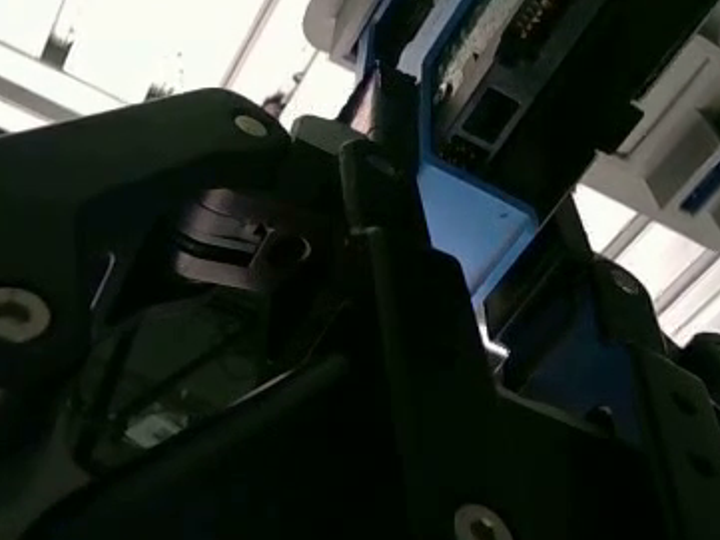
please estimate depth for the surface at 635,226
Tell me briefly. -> 33.6 cm from the camera.
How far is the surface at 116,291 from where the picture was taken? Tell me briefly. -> Approximately 10.0 cm.
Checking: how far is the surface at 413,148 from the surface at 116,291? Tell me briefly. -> Somewhere around 5.4 cm.
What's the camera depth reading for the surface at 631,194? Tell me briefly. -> The depth is 31.0 cm.
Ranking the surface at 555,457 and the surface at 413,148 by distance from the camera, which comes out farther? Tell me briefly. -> The surface at 413,148 is more distant.
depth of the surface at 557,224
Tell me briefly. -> 13.7 cm from the camera.
